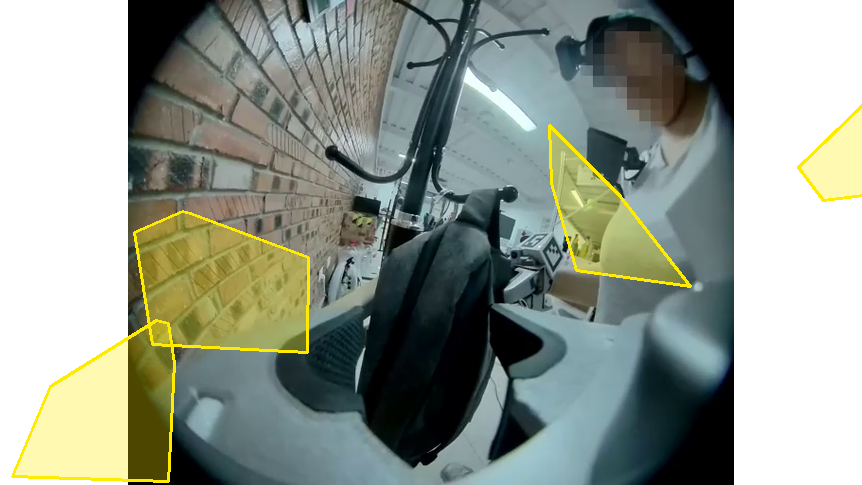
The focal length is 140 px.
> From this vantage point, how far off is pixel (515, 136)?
Somewhere near 205.8 cm.
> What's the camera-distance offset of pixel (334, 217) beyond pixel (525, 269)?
Roughly 85.6 cm farther from the camera.
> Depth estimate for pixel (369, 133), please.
About 151.6 cm from the camera.
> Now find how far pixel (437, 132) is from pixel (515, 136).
I get 298.9 cm.
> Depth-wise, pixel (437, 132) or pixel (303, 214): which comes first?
It's pixel (437, 132).
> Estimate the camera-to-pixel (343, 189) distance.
It's about 116.9 cm away.
